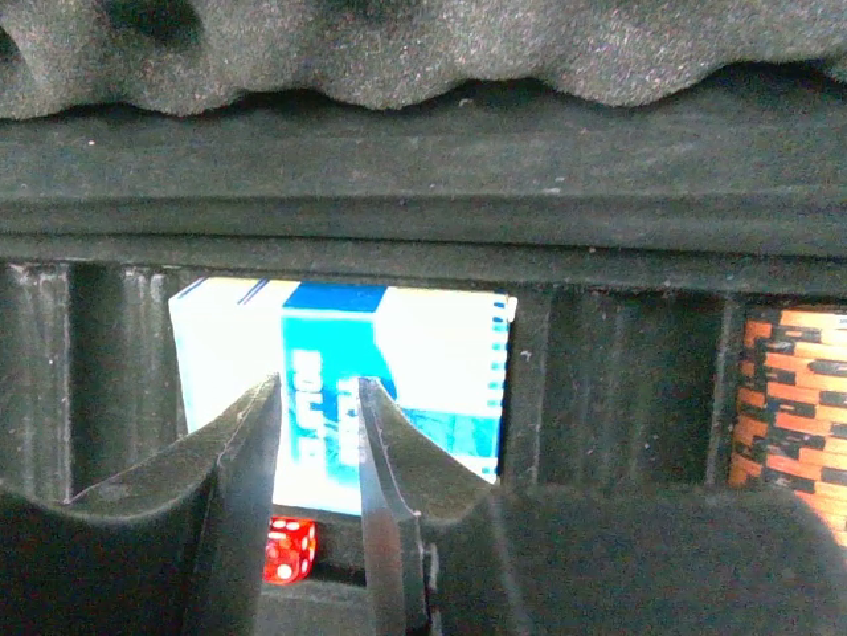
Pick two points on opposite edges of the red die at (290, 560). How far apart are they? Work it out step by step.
Actual size ≈ 2.1 cm
Opposite edges: (287, 585), (296, 518)
Apparent size = √((296 − 287)² + (585 − 518)²) = 68 px
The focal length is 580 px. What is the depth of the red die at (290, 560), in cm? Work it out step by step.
Distance from the camera = focal length × actual size ÷ apparent size = 580 × 2.1 ÷ 68 = 17.9 cm
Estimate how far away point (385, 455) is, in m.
0.09
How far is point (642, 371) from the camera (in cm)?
15.9
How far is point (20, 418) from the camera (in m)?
0.21
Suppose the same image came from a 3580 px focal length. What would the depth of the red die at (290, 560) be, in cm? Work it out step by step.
Distance from the camera = focal length × actual size ÷ apparent size = 3580 × 2.1 ÷ 68 = 110.6 cm
